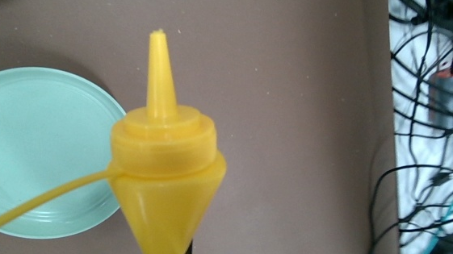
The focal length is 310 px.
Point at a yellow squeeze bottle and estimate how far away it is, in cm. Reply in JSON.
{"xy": [168, 166], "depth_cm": 10.6}
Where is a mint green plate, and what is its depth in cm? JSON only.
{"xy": [25, 131], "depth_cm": 33.2}
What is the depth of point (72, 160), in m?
0.359
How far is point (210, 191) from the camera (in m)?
0.112
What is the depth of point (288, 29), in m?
0.382
